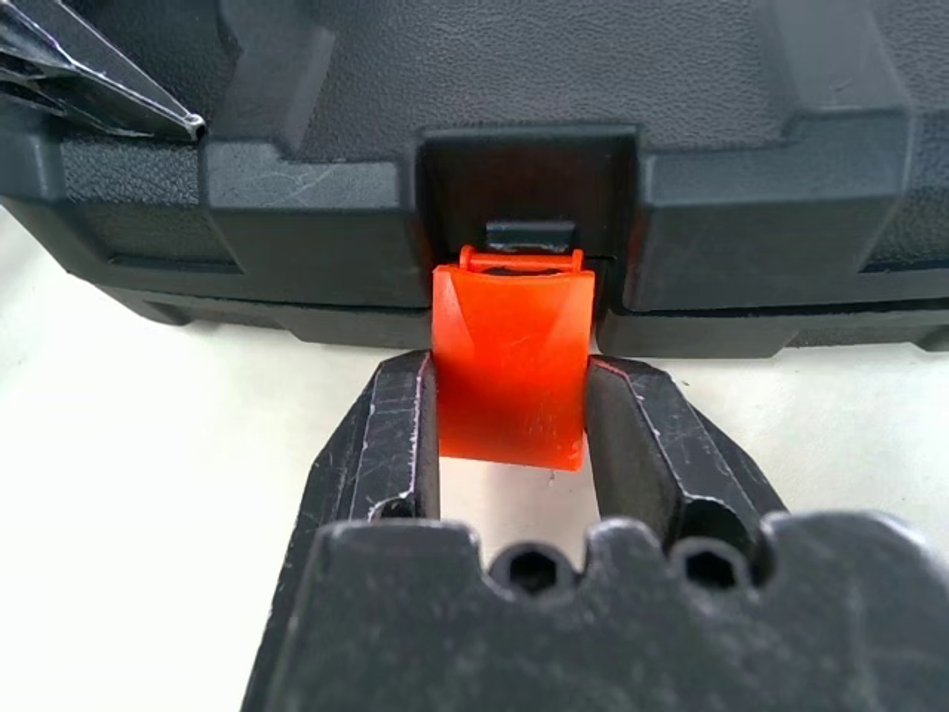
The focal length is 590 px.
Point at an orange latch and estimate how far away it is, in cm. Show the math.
Pixel: (512, 358)
Edge pixels: (507, 464), (515, 252)
Size in pixels = √((515 - 507)² + (464 - 252)²) = 212 px
Actual size ≈ 3.8 cm
Distance from the camera = focal length × actual size / size in pixels = 590 × 3.8 / 212 = 10.6 cm
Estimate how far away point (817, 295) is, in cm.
10.3
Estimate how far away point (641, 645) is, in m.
0.04
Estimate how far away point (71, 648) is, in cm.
12.3
